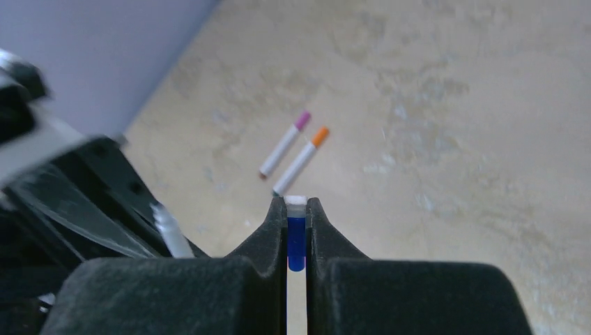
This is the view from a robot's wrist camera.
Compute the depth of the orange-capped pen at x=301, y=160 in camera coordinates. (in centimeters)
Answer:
From where the picture was taken, the orange-capped pen at x=301, y=160 is about 43.9 centimeters away.
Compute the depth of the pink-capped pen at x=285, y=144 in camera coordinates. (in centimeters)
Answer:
From where the picture was taken, the pink-capped pen at x=285, y=144 is about 45.8 centimeters away.
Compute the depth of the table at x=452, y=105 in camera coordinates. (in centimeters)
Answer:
From where the picture was taken, the table at x=452, y=105 is about 38.6 centimeters away.
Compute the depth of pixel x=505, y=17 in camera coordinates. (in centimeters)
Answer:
From where the picture was taken, pixel x=505, y=17 is about 40.6 centimeters away.
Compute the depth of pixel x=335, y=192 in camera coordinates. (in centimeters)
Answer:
From where the picture was taken, pixel x=335, y=192 is about 40.1 centimeters away.
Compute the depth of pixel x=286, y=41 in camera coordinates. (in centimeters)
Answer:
From where the picture was taken, pixel x=286, y=41 is about 56.3 centimeters away.
